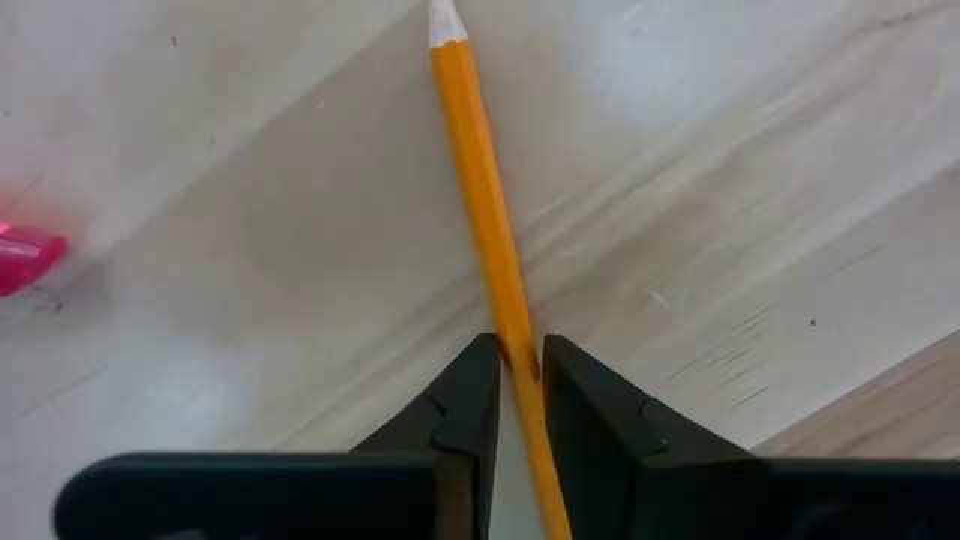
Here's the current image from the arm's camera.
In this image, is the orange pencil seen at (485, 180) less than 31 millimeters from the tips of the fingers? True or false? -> False
